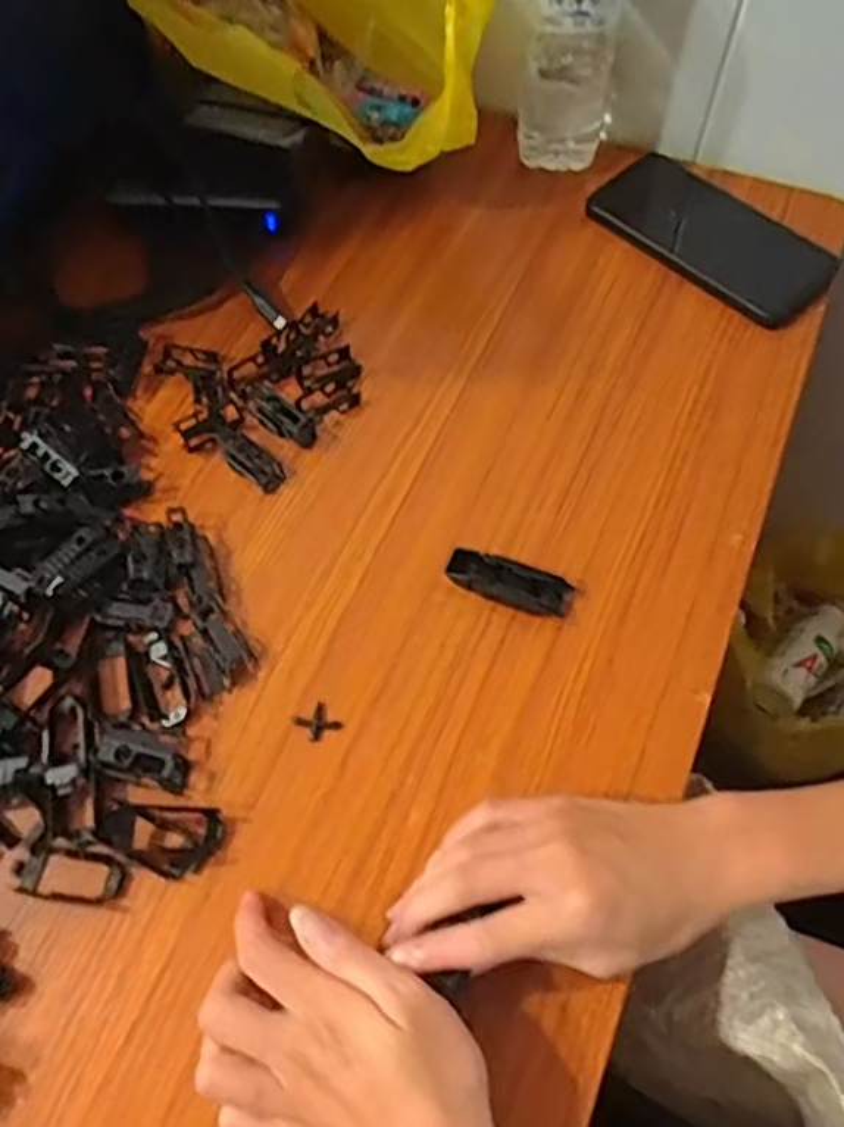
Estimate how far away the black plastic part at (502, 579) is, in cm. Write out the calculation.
Edges: (448, 562), (571, 605)
Physical size ≈ 7.0 cm
Apparent size = √((571 - 448)² + (605 - 562)²) = 130 px
Focal length ≈ 830 px
Distance = focal length × physical size / apparent size = 830 × 7.0 / 130 = 44.7 cm
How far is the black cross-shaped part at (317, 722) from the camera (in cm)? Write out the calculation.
Edges: (316, 702), (341, 730)
Physical size ≈ 1.9 cm
Apparent size = √((341 - 316)² + (730 - 702)²) = 38 px
Distance = focal length × physical size / apparent size = 830 × 1.9 / 38 = 41.5 cm
